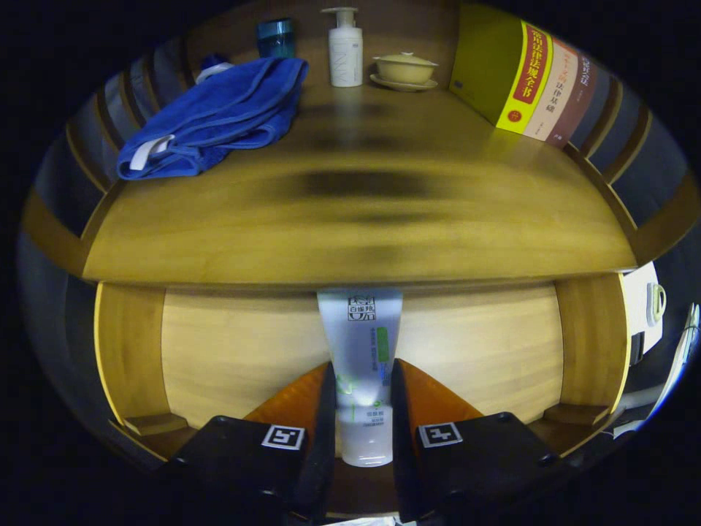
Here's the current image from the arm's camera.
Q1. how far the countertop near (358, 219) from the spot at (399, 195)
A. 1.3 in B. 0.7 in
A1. A. 1.3 in

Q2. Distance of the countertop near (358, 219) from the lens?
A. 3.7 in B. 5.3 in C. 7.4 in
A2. B. 5.3 in

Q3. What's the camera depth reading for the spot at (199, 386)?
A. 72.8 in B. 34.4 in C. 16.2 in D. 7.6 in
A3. D. 7.6 in

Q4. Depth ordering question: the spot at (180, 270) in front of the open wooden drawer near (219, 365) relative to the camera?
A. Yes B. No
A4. A. Yes

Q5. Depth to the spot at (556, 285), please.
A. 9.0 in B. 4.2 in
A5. A. 9.0 in

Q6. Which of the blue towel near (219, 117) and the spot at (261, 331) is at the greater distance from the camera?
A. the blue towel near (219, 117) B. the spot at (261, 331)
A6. B. the spot at (261, 331)

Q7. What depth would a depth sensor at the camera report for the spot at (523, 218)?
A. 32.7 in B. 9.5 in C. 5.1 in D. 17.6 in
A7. C. 5.1 in

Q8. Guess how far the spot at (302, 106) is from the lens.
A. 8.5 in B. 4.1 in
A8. A. 8.5 in

